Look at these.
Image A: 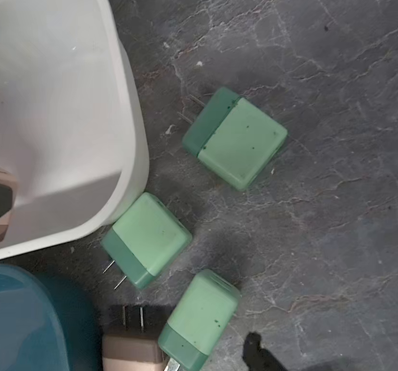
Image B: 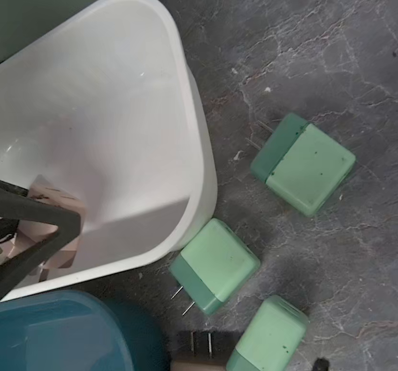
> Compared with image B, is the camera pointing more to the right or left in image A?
Right
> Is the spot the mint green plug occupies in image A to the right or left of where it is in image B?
Left
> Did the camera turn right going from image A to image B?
No
